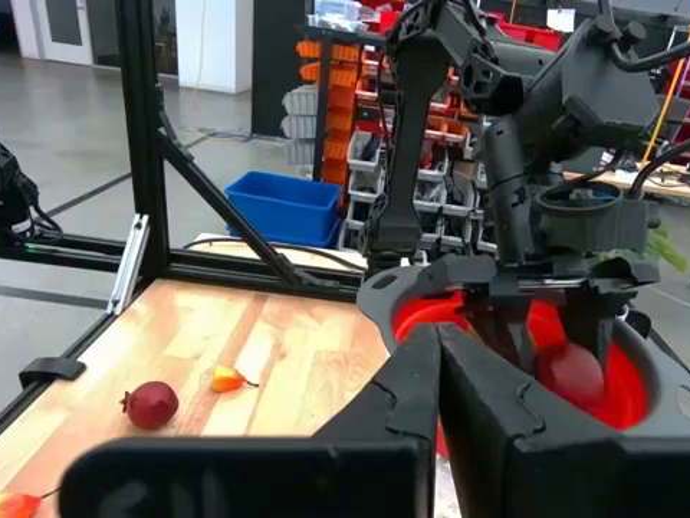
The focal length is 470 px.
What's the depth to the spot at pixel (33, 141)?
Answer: 409.0 centimeters
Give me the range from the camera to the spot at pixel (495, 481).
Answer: 6.1 centimeters
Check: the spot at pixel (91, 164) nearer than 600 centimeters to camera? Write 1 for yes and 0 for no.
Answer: 1
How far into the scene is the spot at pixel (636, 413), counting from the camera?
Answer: 28.8 centimeters
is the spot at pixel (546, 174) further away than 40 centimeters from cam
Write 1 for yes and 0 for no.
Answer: 0
